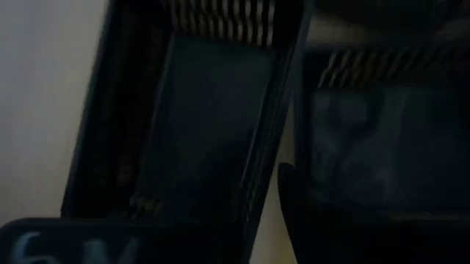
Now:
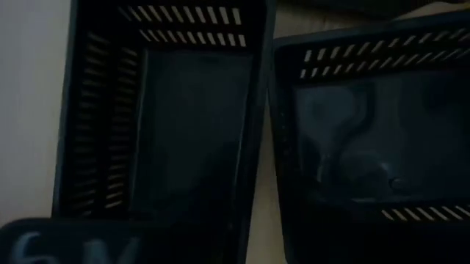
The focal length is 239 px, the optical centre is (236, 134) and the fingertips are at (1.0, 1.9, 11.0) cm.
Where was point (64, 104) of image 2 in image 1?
[92, 84]
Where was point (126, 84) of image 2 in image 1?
[150, 67]
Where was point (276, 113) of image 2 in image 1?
[299, 117]
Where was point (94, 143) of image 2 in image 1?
[113, 124]
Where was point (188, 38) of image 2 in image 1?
[217, 27]
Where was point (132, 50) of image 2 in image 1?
[161, 32]
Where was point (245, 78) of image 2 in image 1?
[266, 77]
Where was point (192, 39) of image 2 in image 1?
[220, 29]
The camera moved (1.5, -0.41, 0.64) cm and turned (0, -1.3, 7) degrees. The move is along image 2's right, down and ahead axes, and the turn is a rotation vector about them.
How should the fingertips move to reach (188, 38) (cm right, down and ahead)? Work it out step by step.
In image 1: (217, 27)
Lens distortion: small
Corrected for the turn = (217, 27) rotated by (0, 1.3, -7) degrees = (210, 30)
Disparity in x = 210 − 188 = 22 px
Pixels from centre = 210 − 236 = -26 px
Depth = (focal length × move right − pixels from centre × move ahead) ÷ disparity = (239 × 1.5 − (-26) × 0.64) ÷ 22 = (358.5 − (-16.64)) ÷ 22 = 375.14 ÷ 22 = 17.1 cm
Right of the camera = (x − centre x) × depth ÷ focal length = (188 − 236) × 17.1 ÷ 239 = -3.4 cm
Down from the camera = (y − centre y) × depth ÷ focal length = (38 − 134) × 17.1 ÷ 239 = -6.9 cm
Offset = (right, down, depth) − fingertips = (-3.4, -6.9, 17.1) − (1.0, 1.9, 11.0) = (-4.4, -8.8, 6.1) cm
Between the fingers? no
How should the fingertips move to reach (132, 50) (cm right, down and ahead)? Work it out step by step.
In image 1: (161, 32)
Lens distortion: small
Corrected for the turn = (161, 32) rotated by (0, 1.3, -7) degrees = (155, 42)
Disparity in x = 155 − 132 = 23 px
Pixels from centre = 155 − 236 = -81 px
Depth = (focal length × move right − pixels from centre × move ahead) ÷ disparity = (239 × 1.5 − (-81) × 0.64) ÷ 23 = (358.5 − (-51.84)) ÷ 23 = 410.34 ÷ 23 = 17.8 cm
Right of the camera ≈ -7.9 cm
Down from the camera ≈ -6.3 cm
Offset = (right, down, depth) − fingertips = (-7.9, -6.3, 17.8) − (1.0, 1.9, 11.0) = (-8.9, -8.2, 6.8) cm
Between the fingers? no
